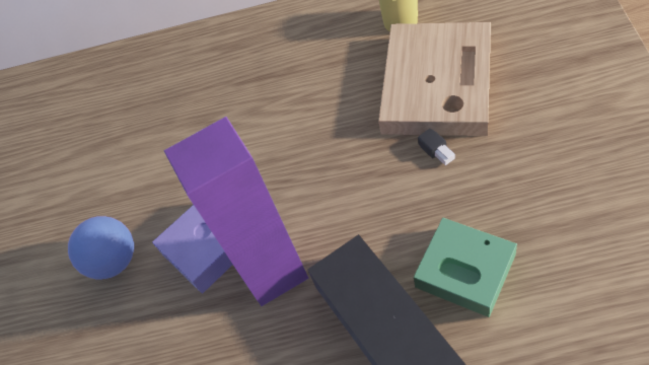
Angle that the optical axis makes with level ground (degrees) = 56
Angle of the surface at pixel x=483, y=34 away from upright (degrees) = 90
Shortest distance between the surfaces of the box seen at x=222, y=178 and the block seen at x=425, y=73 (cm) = 14
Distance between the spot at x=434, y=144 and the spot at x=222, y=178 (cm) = 26
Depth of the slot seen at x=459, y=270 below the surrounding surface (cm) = 1
